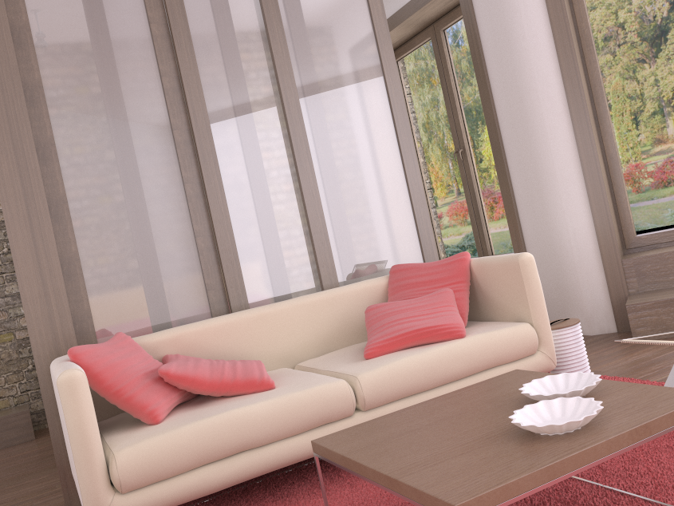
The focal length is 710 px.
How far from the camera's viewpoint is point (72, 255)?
3.65 metres

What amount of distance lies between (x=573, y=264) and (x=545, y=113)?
106cm

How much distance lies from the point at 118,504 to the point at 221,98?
2259 mm

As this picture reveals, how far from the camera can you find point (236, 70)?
13.2 feet

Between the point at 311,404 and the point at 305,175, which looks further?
the point at 305,175

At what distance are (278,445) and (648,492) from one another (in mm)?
1363

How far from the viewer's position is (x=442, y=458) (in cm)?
184

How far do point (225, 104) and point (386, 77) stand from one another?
3.39 ft

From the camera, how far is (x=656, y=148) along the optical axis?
4.86m

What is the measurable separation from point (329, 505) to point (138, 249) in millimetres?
1763

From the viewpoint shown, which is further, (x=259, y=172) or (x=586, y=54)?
(x=586, y=54)

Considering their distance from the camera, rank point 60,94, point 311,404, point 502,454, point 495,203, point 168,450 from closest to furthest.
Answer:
point 502,454 → point 168,450 → point 311,404 → point 60,94 → point 495,203

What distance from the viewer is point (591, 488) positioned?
92.7 inches

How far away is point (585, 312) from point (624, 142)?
1.24 metres

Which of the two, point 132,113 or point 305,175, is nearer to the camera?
point 132,113

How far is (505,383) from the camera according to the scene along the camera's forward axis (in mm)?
2468

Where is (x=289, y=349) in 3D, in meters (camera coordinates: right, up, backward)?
(-0.25, -0.50, -3.71)

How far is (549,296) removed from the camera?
16.9 feet

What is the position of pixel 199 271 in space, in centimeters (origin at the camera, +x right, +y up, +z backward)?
(-75, -10, -391)

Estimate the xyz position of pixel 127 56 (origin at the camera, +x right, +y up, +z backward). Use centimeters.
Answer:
(-113, 106, -384)

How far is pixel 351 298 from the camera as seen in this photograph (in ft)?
12.7

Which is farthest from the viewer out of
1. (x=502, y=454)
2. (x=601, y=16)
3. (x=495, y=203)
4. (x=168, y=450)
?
(x=495, y=203)

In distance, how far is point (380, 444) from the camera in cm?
208
